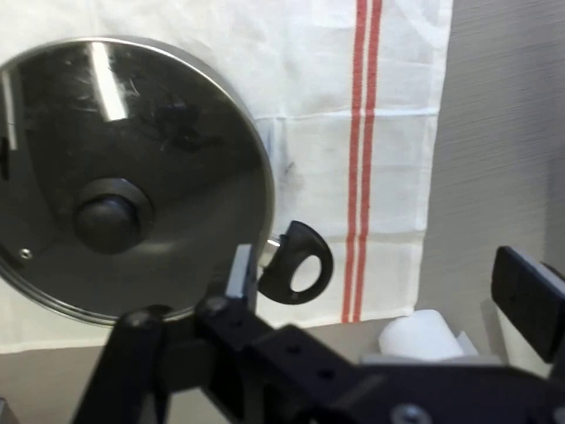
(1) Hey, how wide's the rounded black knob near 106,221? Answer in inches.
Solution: 1.7 in
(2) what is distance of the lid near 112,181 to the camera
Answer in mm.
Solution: I'd say 319 mm.
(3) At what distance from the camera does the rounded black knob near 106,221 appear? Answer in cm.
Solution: Close to 30.3 cm.
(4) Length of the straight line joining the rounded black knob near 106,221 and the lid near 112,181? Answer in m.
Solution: Around 0.034 m, point to point.
